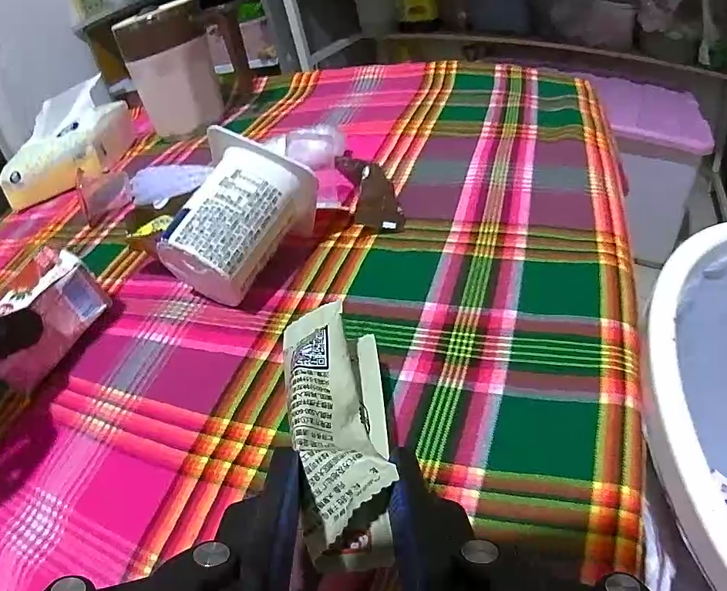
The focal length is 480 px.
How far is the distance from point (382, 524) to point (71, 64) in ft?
5.17

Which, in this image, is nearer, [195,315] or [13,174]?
[195,315]

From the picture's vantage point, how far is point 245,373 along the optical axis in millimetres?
193

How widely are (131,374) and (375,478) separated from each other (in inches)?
5.80

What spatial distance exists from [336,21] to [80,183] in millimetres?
1006

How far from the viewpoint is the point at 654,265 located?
89.0 centimetres

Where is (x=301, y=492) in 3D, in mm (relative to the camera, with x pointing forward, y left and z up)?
(112, 16, -50)

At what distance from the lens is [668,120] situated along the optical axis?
728mm

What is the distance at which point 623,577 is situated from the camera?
64mm

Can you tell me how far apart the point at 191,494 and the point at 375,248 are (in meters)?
0.15

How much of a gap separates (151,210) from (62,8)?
4.480 ft

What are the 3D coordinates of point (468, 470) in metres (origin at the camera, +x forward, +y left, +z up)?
(0.145, -0.035, -0.056)

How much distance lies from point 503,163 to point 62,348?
0.915 feet

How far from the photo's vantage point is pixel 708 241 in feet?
0.64

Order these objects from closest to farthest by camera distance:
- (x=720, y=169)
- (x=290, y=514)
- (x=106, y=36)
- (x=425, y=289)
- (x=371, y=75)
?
(x=290, y=514)
(x=425, y=289)
(x=371, y=75)
(x=720, y=169)
(x=106, y=36)

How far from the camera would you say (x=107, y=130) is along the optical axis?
406 mm

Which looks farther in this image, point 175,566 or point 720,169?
point 720,169

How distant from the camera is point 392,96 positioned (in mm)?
401

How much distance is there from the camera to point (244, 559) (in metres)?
0.07

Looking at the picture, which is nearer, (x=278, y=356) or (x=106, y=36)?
(x=278, y=356)

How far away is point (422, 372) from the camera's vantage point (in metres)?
0.18

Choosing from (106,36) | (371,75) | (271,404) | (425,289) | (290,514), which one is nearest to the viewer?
(290,514)

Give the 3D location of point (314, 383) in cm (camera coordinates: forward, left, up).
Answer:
(13.7, 1.4, -2.5)
